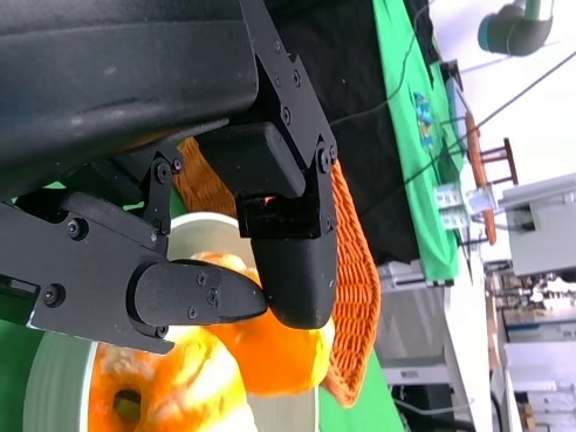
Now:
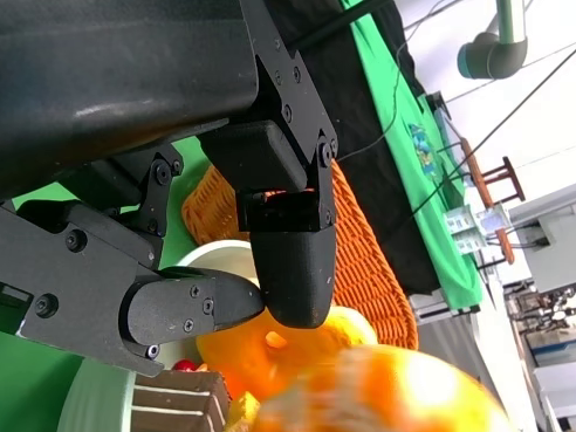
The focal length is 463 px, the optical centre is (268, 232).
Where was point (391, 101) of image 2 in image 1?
[400, 67]
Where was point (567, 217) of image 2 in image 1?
[557, 205]
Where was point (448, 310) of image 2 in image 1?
[424, 281]
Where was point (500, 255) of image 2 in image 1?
[484, 235]
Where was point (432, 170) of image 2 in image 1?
[430, 143]
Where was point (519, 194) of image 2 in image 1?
[512, 178]
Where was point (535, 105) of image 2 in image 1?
[549, 88]
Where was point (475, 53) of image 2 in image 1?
[497, 26]
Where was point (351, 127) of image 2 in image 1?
[356, 89]
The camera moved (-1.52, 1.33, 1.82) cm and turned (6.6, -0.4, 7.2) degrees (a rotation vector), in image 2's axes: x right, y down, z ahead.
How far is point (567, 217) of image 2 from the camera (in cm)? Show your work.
Same point in image 1: (557, 205)
Lens distortion: small
Corrected for the turn = (557, 205) rotated by (-6.6, 0.4, -7.2) degrees = (558, 222)
Shift in x = 558 - 567 = -9 px, too small to triangulate
Estimated depth ~ 136.4 cm
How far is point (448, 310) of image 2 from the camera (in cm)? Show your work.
Same point in image 1: (424, 281)
Lens distortion: small
Corrected for the turn = (424, 281) rotated by (-6.6, 0.4, -7.2) degrees = (439, 315)
Shift in x = 439 - 448 = -9 px, too small to triangulate
Estimated depth ~ 106.2 cm
